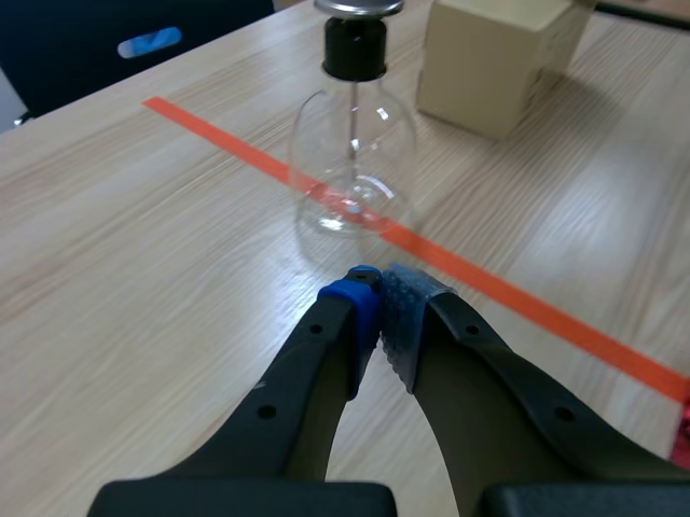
The point at column 275, row 424 is how far from the camera? 6.5 cm
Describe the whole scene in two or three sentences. A two-fingered black gripper reaches over a light wood-grain tabletop crossed by a diagonal strip of orange-red tape. Beyond its fingertips stands a rounded clear glass vessel with a black stopper and a metal top, with a beige box behind it to the right. A dark object with a slot-like opening is visible beyond the table at the top left.
From the point at column 272, row 415, how far is the electroscope near column 355, row 150? 22.3 cm
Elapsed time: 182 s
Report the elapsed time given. 182 s
Depth to the electroscope near column 355, row 150, please. 26.9 cm
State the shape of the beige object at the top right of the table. Box-shaped, with flat sides
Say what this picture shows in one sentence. A black gripper with its fingertips together points at a clear glass vessel with a black stopper on a light wooden table, with a strip of orange tape and a beige box nearby.
How far back from the lens is the point at column 444, row 364? 9.5 cm
